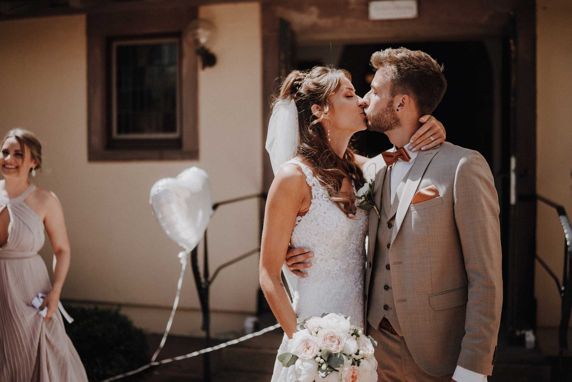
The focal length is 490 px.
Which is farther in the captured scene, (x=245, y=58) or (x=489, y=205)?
(x=245, y=58)

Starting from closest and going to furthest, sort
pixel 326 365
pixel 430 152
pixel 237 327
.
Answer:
pixel 326 365 < pixel 430 152 < pixel 237 327

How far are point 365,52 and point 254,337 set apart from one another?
501cm

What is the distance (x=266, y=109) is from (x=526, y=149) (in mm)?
2463

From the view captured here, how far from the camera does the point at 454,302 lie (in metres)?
2.00

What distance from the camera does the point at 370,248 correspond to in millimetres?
2145

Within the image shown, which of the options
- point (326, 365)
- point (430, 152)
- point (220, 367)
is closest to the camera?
point (326, 365)

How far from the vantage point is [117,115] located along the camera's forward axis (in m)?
5.69

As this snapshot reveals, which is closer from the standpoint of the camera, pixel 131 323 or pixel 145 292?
pixel 131 323

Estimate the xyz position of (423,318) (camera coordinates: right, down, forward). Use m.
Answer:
(0.56, 0.52, 1.98)

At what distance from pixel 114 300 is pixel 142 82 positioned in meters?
2.51

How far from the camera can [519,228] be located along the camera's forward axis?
170 inches

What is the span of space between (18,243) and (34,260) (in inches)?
5.8

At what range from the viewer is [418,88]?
2154 mm

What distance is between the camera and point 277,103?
2553mm

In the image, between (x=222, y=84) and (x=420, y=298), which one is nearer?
(x=420, y=298)

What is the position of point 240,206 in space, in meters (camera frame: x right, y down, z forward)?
(-0.48, 0.16, 5.16)

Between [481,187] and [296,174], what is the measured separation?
2.54 feet

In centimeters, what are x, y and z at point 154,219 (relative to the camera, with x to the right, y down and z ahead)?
(-147, 32, 547)

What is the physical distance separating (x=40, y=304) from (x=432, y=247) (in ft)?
7.79

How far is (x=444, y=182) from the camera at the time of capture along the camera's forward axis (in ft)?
6.40

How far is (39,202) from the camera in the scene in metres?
3.08

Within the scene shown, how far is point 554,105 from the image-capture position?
453 cm
